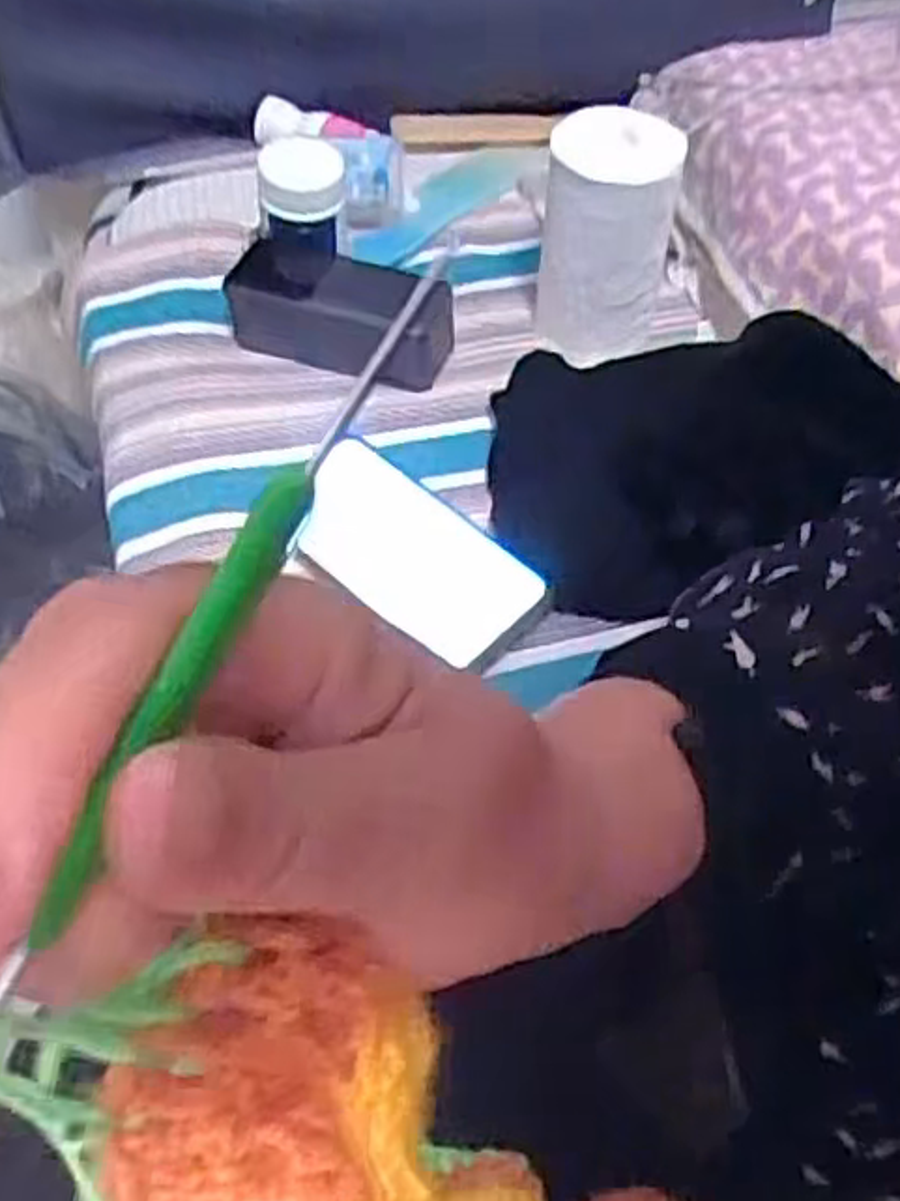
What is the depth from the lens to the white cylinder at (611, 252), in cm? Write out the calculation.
Edge pixels: (626, 106), (580, 368)
Physical span across the line of sight ≈ 16.7 cm
Span in pixels = √((626 - 580)² + (368 - 106)²) = 266 px
Focal length ≈ 1130 px
Depth = focal length × physical span / span in pixels = 1130 × 16.7 / 266 = 70.9 cm
